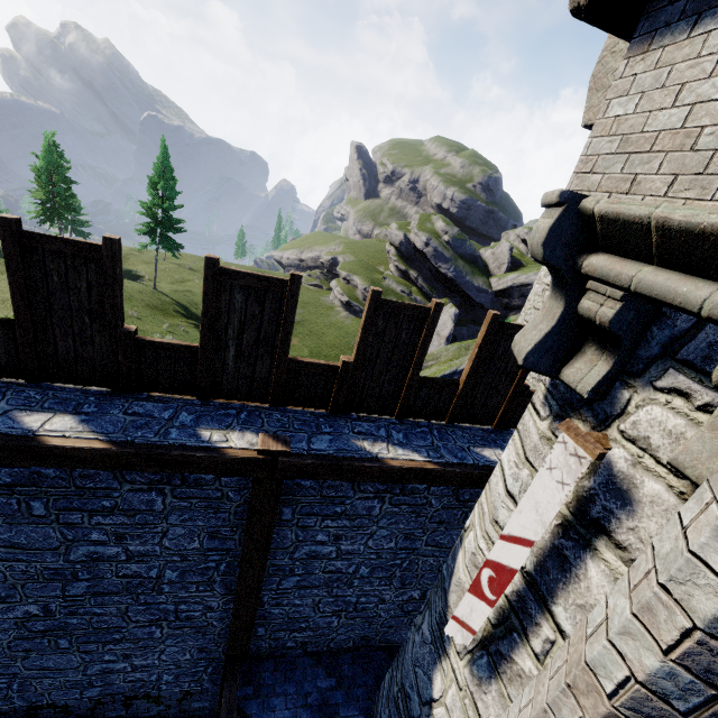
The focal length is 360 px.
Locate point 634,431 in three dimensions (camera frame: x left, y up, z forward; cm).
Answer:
(-198, -52, 258)

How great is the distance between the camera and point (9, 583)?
4848 mm

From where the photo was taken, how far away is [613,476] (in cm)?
269

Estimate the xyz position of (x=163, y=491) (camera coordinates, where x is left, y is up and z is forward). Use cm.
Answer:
(250, -170, 459)

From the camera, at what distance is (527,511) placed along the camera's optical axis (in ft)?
10.1

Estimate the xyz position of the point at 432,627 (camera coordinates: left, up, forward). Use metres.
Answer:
(-0.97, -3.53, 4.72)

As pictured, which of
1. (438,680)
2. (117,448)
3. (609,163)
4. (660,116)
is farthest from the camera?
(438,680)

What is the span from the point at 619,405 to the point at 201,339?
4550 mm

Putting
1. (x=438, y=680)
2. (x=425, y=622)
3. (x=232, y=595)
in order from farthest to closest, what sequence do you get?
(x=232, y=595), (x=425, y=622), (x=438, y=680)

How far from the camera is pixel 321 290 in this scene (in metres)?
59.4

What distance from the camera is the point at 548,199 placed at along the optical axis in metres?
2.84

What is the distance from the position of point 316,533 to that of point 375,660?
12.8 feet

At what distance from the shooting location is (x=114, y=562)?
5.01 m

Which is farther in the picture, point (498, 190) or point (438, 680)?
point (498, 190)

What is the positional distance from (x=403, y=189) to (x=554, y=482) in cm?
8310

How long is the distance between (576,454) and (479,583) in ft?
5.80

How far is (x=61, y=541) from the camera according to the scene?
15.3ft

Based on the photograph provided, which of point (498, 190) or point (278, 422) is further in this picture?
point (498, 190)

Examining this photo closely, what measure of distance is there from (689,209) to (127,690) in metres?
10.2

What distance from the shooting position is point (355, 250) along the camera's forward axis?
62250 millimetres

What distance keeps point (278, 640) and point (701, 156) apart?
8.52m

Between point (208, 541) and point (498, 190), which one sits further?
point (498, 190)

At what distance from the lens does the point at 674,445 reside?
2.32 metres
